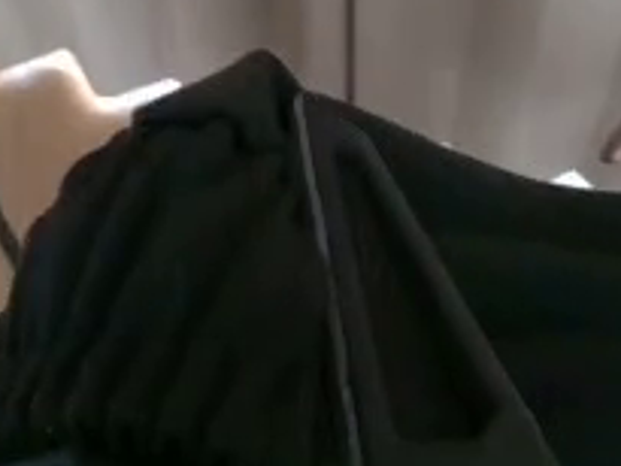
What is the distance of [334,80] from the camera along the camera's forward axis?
119.7 centimetres

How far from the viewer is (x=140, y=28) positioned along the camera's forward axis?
51.01 inches

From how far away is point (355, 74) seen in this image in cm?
119.5

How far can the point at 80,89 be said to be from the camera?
1.536 meters

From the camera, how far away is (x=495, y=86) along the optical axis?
47.05 inches

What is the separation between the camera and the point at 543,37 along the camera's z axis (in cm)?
107.4

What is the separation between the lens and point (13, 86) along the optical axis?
1545mm

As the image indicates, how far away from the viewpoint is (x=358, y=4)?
3.535ft
